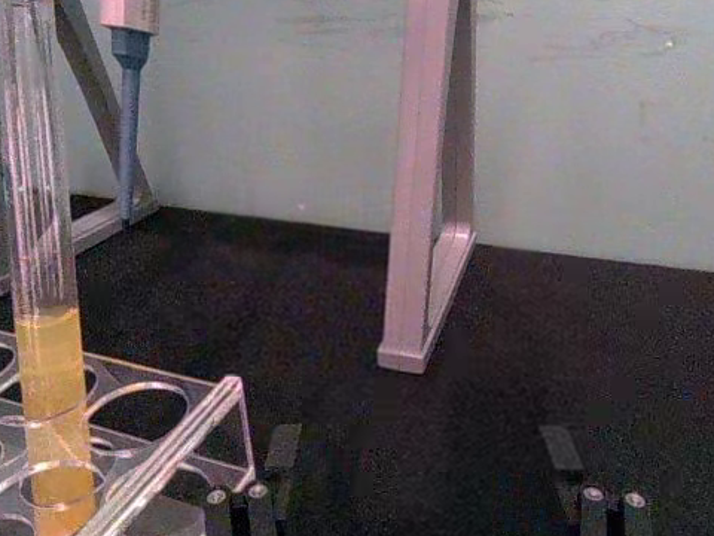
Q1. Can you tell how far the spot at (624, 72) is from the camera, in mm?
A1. Estimated at 367 mm.

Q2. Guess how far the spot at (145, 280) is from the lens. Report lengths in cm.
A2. Around 40.0 cm.

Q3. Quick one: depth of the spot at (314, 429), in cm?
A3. The spot at (314, 429) sits about 26.9 cm away.

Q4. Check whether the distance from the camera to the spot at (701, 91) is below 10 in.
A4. No

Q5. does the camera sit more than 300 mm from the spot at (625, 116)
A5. Yes

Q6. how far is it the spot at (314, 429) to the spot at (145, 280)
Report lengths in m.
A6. Straight line: 0.190 m.

